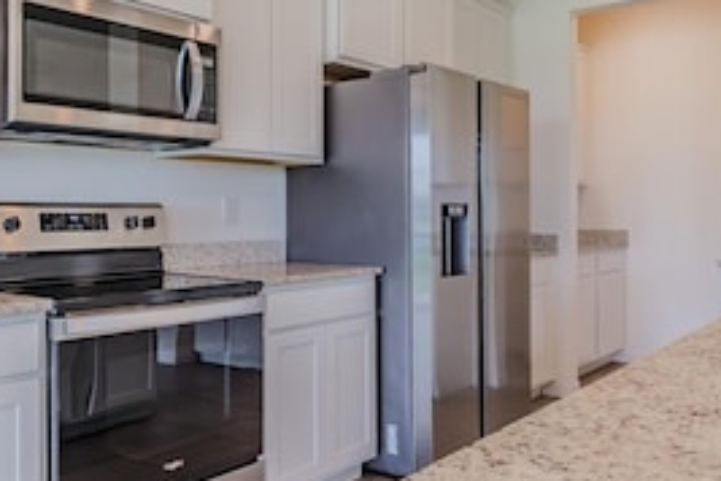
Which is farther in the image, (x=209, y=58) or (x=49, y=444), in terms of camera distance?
(x=209, y=58)

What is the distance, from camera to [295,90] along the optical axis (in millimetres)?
3204

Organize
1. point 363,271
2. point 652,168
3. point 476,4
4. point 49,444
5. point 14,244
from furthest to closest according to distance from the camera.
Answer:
1. point 652,168
2. point 476,4
3. point 363,271
4. point 14,244
5. point 49,444

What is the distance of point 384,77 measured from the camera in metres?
3.20

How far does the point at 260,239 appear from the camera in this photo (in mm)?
3408

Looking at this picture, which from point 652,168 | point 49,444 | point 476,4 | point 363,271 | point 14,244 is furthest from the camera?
point 652,168

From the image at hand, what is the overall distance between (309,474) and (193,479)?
0.60 m

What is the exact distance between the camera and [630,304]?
5.63 m

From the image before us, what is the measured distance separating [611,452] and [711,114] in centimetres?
510

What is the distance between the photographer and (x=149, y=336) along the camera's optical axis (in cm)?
230

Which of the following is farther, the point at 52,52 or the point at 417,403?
the point at 417,403

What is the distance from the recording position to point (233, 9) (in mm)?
2942

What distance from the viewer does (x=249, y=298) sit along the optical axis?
2.57 metres

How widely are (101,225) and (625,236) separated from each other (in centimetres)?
404

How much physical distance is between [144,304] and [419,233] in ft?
4.14

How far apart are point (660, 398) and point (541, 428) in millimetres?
229

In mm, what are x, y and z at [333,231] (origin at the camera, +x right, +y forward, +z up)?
(-112, 3379, 43)

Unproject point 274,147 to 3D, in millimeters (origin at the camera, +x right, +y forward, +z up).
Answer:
(-342, 3117, 377)

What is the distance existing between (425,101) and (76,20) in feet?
4.47

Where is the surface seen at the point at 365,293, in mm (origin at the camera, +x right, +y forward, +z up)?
(29, 3187, -216)

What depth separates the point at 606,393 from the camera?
3.38 ft

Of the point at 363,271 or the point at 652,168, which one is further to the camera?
the point at 652,168

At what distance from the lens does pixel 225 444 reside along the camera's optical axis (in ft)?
8.36
